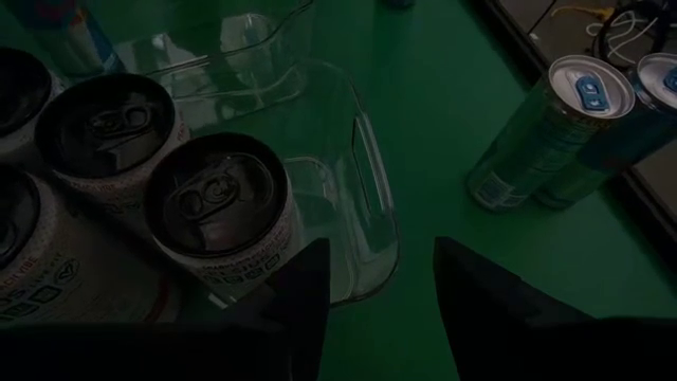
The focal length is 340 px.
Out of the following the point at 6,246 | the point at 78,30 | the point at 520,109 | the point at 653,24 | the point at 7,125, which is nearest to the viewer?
the point at 6,246

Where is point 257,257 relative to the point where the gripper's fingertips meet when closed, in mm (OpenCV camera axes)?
(-42, 6, 20)

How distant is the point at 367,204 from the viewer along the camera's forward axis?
302 millimetres

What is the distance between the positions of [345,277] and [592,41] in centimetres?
219.5

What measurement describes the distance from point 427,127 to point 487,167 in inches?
3.62

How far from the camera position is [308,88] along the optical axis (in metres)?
0.373

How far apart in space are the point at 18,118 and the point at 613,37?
7.916ft

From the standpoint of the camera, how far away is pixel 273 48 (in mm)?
399

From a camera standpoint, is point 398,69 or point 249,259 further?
point 398,69

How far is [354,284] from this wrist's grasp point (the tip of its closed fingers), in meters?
0.174

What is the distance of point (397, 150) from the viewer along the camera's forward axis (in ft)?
1.119

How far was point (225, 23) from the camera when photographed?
41.4cm

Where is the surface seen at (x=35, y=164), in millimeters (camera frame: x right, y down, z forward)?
(-131, -12, 145)

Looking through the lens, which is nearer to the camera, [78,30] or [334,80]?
[78,30]

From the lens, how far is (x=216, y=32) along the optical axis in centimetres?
40.6

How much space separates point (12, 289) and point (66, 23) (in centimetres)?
25.1

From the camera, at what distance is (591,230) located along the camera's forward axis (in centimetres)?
31.3

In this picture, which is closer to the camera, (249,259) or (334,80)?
(249,259)

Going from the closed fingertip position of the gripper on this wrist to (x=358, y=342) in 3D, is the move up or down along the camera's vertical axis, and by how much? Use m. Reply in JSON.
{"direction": "down", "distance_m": 0.094}

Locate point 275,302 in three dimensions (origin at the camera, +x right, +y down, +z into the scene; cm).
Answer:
(-1.2, 2.1, 6.4)

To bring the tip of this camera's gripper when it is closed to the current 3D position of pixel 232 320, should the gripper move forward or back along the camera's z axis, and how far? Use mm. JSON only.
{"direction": "back", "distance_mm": 51}

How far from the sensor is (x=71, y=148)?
0.139m

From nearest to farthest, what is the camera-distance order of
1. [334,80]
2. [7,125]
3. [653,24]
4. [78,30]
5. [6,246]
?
[6,246] → [7,125] → [78,30] → [334,80] → [653,24]

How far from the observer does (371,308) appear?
26.9 cm

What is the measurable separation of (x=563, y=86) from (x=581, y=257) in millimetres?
171

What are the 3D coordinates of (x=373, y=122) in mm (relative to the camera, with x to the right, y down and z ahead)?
(35, -73, 357)

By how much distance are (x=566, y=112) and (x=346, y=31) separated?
11.52 inches
